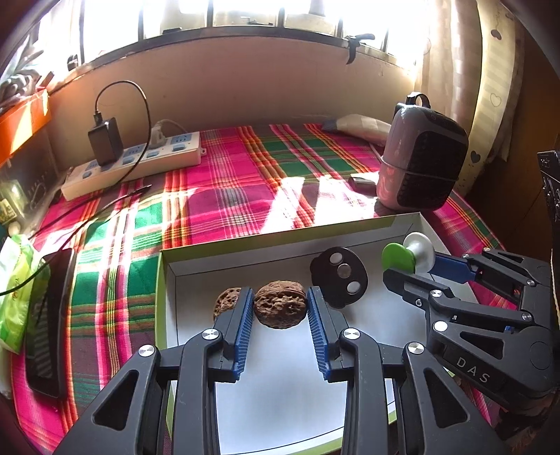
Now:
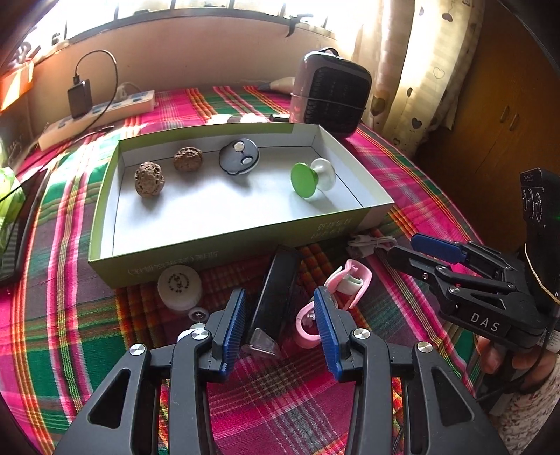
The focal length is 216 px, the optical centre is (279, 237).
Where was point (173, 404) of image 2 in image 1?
on the gripper
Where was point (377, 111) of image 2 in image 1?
hidden
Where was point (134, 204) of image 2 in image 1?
hidden
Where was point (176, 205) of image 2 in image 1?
[263, 359]
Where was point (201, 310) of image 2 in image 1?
out of view
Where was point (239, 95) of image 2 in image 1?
[304, 140]
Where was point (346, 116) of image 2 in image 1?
[440, 189]
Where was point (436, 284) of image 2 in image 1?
moved
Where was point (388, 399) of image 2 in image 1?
on the gripper
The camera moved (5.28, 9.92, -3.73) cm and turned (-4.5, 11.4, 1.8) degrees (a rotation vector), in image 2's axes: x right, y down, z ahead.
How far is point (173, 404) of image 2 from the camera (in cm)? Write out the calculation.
In image 1: it moves with the camera, so can't triangulate
Depth: about 4.2 cm
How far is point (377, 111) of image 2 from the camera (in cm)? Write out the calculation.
In image 1: hidden, so can't triangulate
Depth: about 41.6 cm
